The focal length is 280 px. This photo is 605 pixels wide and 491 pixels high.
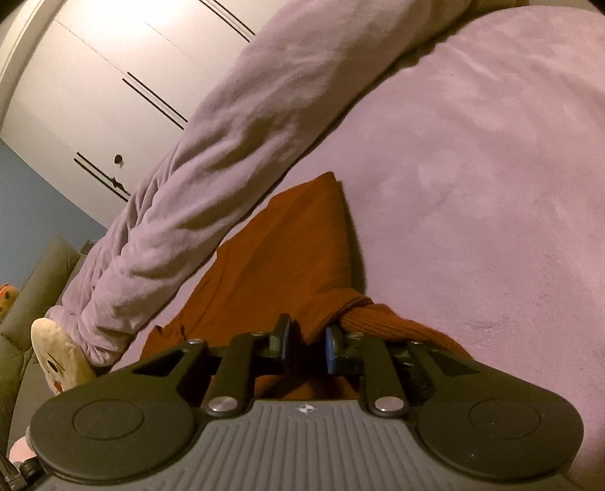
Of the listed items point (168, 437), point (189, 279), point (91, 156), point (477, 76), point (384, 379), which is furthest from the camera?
point (91, 156)

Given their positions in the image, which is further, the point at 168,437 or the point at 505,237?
the point at 505,237

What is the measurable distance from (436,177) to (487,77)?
0.140 m

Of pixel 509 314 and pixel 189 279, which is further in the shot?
pixel 189 279

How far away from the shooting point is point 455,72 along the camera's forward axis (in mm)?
222

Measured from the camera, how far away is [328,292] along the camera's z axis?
0.487ft

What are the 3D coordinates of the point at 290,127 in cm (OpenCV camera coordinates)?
(-2.1, -16.5, 33.5)

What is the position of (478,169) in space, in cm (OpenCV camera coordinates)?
(11.1, -5.6, 15.2)

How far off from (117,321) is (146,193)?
287mm

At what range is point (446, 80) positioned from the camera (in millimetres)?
227

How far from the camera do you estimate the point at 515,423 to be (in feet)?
0.130

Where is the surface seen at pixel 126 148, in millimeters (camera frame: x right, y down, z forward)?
(-1421, -844, 1768)

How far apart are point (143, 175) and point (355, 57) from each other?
2192 millimetres

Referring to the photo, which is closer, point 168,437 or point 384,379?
point 168,437

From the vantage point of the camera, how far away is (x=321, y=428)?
49 mm

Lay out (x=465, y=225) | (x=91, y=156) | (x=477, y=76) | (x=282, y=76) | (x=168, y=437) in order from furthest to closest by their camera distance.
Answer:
1. (x=91, y=156)
2. (x=282, y=76)
3. (x=477, y=76)
4. (x=465, y=225)
5. (x=168, y=437)

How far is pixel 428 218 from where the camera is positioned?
0.545 feet

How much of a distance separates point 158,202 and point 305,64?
1.065 feet

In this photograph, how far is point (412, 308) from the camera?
0.464ft

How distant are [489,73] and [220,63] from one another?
197.5 centimetres

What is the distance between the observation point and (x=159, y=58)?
1.419 meters

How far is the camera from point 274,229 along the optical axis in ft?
0.741

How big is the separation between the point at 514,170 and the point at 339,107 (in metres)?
0.259
